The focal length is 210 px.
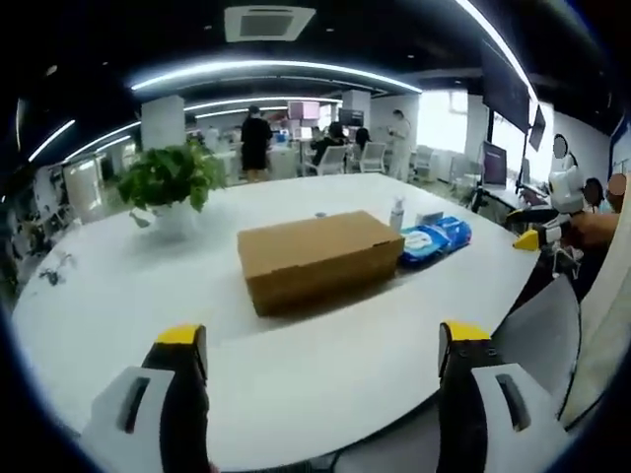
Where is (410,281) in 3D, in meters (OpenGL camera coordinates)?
(0.184, -0.098, -0.405)

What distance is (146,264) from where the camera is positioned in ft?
1.366

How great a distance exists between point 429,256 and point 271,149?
3127mm

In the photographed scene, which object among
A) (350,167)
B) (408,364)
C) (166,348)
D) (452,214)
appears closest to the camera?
(166,348)

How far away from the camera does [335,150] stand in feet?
8.347

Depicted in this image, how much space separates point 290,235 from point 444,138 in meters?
5.558

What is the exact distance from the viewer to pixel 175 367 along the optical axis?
5.6 centimetres

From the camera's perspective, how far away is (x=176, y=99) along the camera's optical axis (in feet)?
11.470

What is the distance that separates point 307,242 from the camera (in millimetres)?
363

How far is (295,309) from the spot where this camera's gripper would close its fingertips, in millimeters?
233

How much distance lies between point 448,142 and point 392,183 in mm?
4576

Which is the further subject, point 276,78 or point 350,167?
point 276,78

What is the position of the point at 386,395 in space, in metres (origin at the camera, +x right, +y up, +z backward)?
(0.082, -0.207, -0.199)

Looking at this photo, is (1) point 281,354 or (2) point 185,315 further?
(2) point 185,315

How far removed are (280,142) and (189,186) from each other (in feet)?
17.058

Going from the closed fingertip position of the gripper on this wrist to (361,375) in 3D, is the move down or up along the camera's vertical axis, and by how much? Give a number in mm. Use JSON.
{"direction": "down", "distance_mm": 140}

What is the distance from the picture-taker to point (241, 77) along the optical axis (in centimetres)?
363.5

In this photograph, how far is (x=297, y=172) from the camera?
10.564ft

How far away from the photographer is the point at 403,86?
4200 millimetres

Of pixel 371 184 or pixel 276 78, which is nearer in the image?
pixel 371 184

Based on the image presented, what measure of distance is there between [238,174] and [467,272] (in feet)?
10.619

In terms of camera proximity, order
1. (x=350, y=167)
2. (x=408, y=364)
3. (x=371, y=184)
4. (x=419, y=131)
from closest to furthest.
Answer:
(x=408, y=364)
(x=371, y=184)
(x=350, y=167)
(x=419, y=131)

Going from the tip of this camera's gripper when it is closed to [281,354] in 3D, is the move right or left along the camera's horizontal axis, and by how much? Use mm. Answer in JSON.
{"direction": "left", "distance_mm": 58}

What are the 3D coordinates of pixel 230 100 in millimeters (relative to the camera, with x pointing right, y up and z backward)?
(-2715, 3925, -4698)

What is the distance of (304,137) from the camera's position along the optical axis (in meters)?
3.364

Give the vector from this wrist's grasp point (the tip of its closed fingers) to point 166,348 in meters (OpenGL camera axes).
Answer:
(-0.070, -0.002, 0.060)

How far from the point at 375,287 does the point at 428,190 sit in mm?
4142
